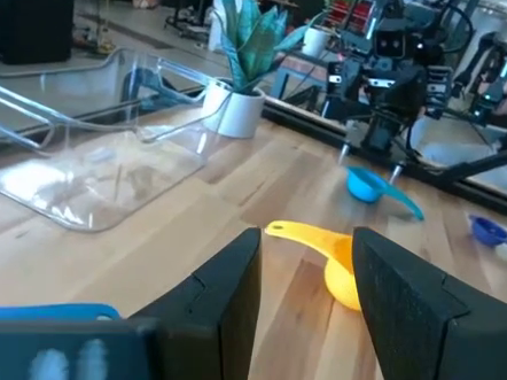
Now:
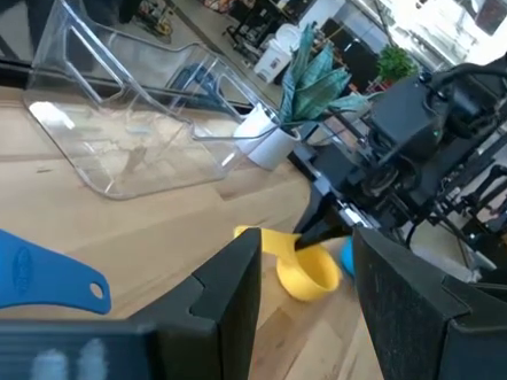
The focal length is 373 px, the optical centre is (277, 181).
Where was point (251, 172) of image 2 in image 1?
[231, 147]
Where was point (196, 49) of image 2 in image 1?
[125, 55]
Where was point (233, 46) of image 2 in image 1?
[179, 35]
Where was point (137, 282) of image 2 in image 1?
[151, 296]
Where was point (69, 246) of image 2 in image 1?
[73, 291]
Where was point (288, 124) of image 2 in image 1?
[247, 86]
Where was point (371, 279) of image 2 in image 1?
on the gripper
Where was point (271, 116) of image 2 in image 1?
[223, 87]
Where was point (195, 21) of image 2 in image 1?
[133, 27]
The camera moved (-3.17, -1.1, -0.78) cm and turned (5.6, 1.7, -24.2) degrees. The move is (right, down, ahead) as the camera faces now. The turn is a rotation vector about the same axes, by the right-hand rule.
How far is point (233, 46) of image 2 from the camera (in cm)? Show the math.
Match in image 1: (179, 35)
Lens distortion: small
Corrected for the turn = (179, 35) rotated by (-5.6, -1.7, 24.2) degrees = (230, 46)
Disparity in x = 230 − 233 = -3 px, too small to triangulate
Estimated depth ≈ 431.3 cm
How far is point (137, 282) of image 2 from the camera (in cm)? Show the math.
Match in image 1: (151, 296)
Lens distortion: small
Corrected for the turn = (151, 296) rotated by (-5.6, -1.7, 24.2) degrees = (90, 270)
Disparity in x = 90 − 137 = -47 px
Pixels from centre = 90 − 277 = -187 px
Depth = (focal length × move right − pixels from centre × move ahead) ÷ disparity = (373 × (-3.17) − (-187) × (-0.78)) ÷ (-47) = (-1182.41 − 145.86) ÷ (-47) = -1328.27 ÷ (-47) = 28.3 cm
